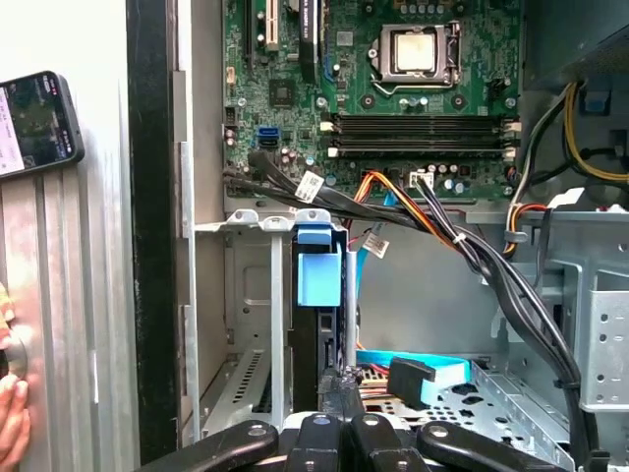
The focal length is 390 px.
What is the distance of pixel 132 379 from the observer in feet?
1.185

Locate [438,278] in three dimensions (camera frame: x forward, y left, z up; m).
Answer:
(0.352, -0.113, -0.035)

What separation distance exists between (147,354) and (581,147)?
0.369 meters

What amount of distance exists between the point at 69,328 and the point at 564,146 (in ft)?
1.492

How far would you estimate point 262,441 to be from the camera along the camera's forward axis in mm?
103

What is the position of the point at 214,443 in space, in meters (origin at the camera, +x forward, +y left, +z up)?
(0.100, 0.026, -0.053)

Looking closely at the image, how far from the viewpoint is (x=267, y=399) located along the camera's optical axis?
0.253m

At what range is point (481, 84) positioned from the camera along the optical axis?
0.320 m

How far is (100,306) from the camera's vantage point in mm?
355

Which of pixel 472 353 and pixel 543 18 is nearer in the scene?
pixel 543 18

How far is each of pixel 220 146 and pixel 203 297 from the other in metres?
0.126

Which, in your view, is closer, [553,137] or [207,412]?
[207,412]

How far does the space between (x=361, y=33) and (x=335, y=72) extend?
39 millimetres

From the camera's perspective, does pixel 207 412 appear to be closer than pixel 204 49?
Yes

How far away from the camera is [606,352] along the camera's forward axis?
187mm

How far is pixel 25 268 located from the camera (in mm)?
353

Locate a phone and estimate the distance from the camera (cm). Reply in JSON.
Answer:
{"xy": [38, 122], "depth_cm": 33.0}

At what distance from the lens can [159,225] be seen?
174mm
